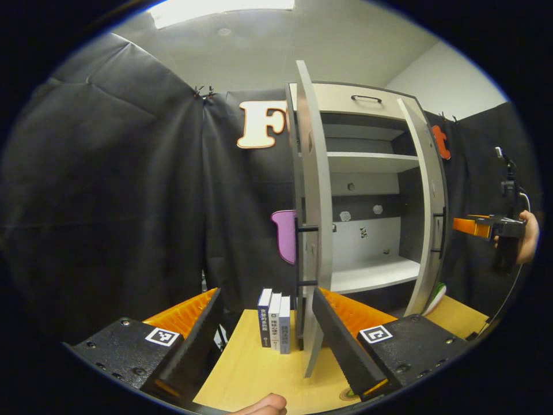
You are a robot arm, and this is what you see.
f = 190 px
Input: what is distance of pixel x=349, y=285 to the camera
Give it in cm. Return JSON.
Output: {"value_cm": 49.1}
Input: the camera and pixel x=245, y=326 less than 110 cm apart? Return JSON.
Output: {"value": true}
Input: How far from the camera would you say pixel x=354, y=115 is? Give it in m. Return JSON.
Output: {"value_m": 0.492}
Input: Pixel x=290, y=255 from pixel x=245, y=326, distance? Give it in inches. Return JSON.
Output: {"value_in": 18.1}
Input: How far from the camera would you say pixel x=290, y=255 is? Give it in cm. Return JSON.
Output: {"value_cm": 85.7}
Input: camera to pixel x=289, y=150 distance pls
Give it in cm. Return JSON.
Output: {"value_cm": 82.2}
